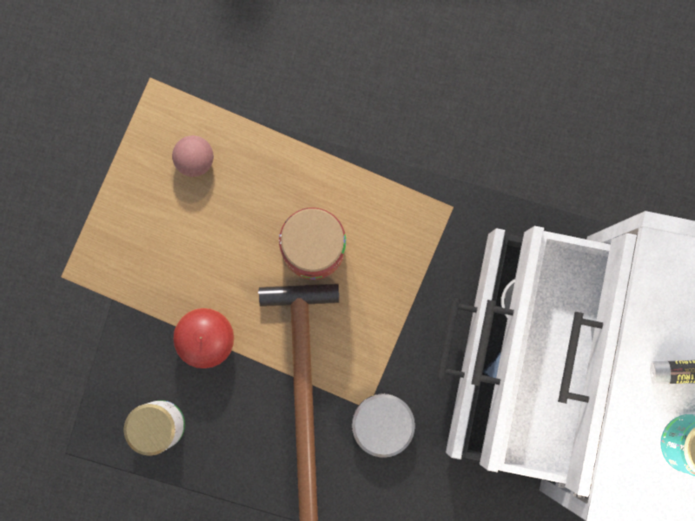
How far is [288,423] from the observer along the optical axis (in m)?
1.792

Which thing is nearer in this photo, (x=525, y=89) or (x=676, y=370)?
(x=676, y=370)

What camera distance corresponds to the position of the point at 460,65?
2.541 m

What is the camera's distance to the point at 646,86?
254.3 centimetres

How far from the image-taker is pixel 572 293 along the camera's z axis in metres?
1.685

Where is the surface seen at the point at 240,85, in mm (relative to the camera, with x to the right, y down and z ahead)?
(-209, -341, 2531)

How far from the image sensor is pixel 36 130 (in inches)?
99.14

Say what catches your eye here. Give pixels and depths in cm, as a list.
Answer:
- can (383, 425): 175.9 cm
- hammer (302, 379): 177.1 cm

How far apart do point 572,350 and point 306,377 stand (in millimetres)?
406

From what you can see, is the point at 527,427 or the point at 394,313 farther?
the point at 394,313

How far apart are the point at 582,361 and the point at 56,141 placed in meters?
1.260

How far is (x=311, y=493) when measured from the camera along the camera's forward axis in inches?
69.34

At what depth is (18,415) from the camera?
8.134ft

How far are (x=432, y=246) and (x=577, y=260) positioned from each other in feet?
0.721

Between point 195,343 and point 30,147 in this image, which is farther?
point 30,147

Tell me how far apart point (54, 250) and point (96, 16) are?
464 mm

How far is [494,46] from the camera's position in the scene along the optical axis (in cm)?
254.4

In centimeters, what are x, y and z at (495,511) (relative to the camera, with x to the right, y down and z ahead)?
(20.4, 34.5, 178.8)
